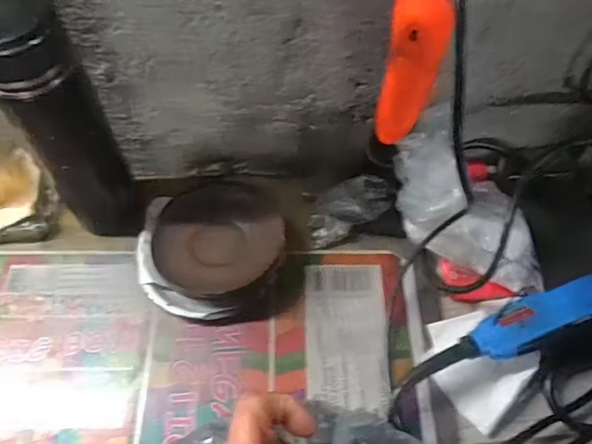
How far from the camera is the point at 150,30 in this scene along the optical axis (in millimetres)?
392

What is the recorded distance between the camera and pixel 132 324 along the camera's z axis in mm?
449

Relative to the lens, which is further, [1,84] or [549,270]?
[549,270]

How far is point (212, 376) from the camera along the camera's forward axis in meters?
0.425

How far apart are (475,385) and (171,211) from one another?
0.308 m

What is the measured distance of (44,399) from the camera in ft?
1.352

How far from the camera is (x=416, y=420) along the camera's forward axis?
409 millimetres

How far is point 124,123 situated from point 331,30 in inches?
8.28

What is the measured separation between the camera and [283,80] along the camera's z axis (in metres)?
0.439

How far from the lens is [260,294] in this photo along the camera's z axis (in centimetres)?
45.9

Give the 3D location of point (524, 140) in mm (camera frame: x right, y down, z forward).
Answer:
(230, -82, 505)

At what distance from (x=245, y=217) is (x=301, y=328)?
0.113 meters

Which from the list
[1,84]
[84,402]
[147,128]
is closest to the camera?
[1,84]

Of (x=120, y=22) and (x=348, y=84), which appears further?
(x=348, y=84)

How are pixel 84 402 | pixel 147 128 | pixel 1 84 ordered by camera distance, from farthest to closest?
pixel 147 128
pixel 84 402
pixel 1 84

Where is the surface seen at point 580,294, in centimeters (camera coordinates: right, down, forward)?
(23.6, 6.0, 41.4)

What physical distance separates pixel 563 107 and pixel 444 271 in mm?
195

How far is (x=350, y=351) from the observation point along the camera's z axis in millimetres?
438

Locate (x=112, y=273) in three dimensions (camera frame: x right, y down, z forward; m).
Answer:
(-0.171, 0.048, 0.473)

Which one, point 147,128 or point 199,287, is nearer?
point 199,287

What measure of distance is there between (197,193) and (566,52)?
34.6cm

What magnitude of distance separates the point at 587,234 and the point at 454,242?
0.490 feet

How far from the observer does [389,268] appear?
1.546 ft
